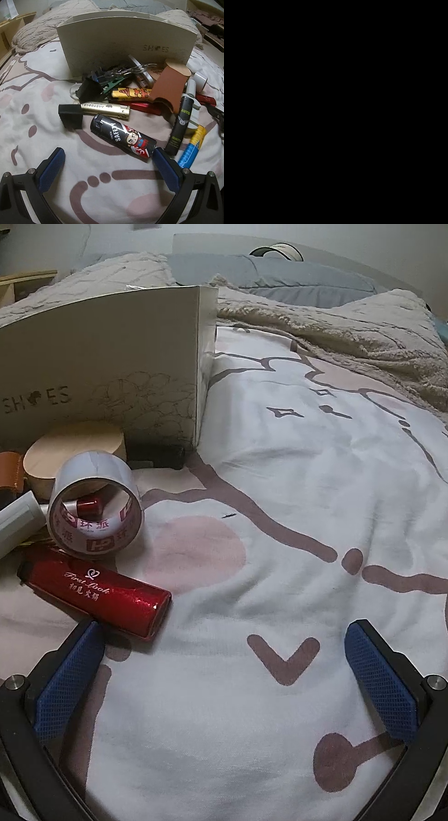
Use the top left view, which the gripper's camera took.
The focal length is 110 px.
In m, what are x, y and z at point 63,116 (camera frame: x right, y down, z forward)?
(-0.056, 0.005, 0.115)

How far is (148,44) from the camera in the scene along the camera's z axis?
168 mm

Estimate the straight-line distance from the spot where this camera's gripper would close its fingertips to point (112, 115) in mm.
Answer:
40

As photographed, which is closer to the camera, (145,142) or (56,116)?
(145,142)

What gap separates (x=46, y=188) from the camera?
0.056 m

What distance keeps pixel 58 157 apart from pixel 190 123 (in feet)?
0.538

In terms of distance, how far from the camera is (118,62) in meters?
0.196

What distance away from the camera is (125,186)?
0.089 metres

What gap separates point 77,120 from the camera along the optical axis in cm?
12.3

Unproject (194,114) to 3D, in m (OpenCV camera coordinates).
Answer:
(0.126, 0.002, 0.126)

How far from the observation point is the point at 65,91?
16.8 cm

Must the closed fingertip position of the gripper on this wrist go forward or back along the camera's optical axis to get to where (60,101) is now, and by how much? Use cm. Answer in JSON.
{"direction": "forward", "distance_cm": 2.6}

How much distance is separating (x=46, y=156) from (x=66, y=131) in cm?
4.1

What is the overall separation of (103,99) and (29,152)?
0.436 ft

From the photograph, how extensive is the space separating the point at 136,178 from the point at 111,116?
8.4cm

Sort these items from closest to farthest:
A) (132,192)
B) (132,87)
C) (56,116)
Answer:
(132,192)
(56,116)
(132,87)

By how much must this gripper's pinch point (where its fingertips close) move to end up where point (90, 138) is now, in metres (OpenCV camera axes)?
(-0.021, -0.011, -0.007)

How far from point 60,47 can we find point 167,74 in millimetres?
370

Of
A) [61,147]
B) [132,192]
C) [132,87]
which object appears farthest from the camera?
[132,87]

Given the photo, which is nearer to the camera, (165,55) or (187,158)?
(187,158)

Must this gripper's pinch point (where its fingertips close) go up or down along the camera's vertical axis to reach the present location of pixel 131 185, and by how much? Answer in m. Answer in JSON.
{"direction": "down", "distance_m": 0.034}

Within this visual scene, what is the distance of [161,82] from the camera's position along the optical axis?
142 mm

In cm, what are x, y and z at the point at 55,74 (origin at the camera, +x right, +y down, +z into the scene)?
(-12.6, -8.5, 20.2)

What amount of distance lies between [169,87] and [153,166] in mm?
110

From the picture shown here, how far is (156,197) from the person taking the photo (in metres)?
0.079

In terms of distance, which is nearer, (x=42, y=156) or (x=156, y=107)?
(x=42, y=156)

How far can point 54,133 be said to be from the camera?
4.79 inches
